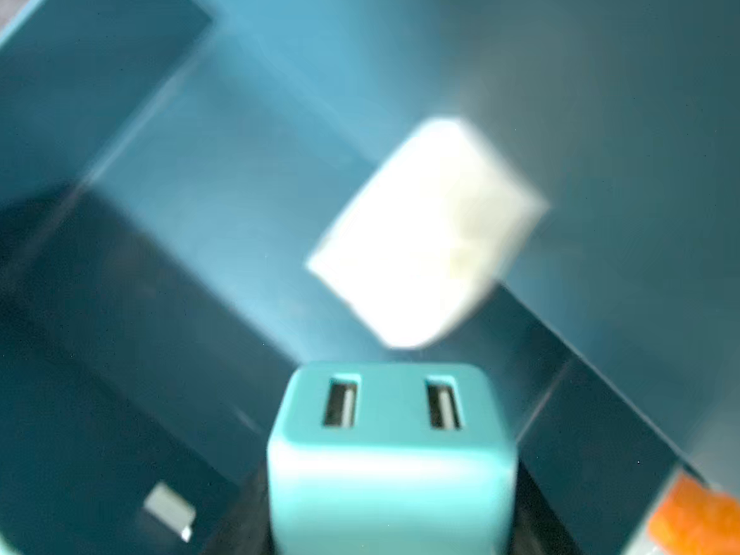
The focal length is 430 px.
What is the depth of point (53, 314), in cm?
14.5
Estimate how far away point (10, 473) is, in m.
0.101
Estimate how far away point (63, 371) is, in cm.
13.7
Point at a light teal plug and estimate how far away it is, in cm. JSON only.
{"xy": [393, 450], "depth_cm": 6.7}
